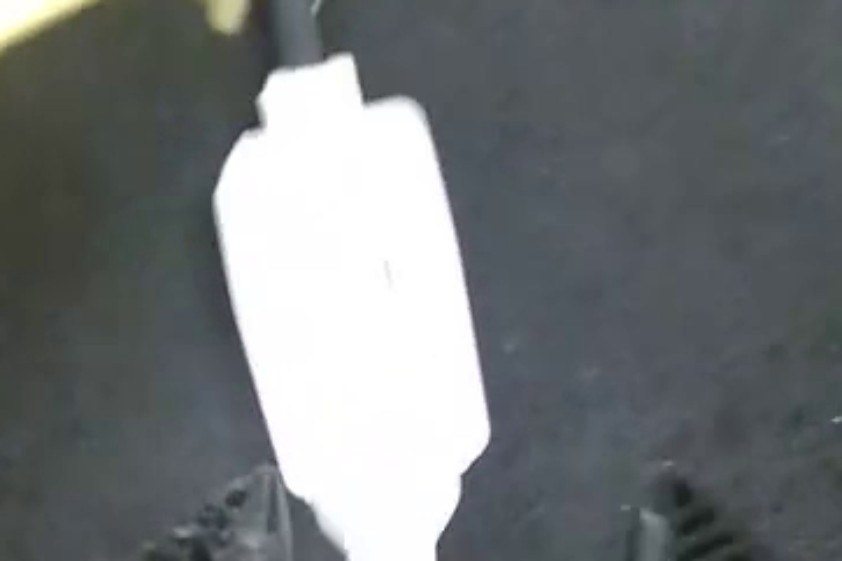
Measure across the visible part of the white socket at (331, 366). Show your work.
Physical span ≈ 3.0 cm
Edge pixels: (254, 384), (474, 334)
Span in the image = √((474 - 254)² + (384 - 334)²) = 226 px
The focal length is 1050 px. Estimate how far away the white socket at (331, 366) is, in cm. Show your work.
Depth = focal length · physical span / span in the image = 1050 · 3.0 / 226 = 13.9 cm
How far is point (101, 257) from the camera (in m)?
0.156
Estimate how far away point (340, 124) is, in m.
0.139
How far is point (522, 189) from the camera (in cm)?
15.3
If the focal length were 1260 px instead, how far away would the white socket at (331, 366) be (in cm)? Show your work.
Depth = focal length · physical span / span in the image = 1260 · 3.0 / 226 = 16.7 cm
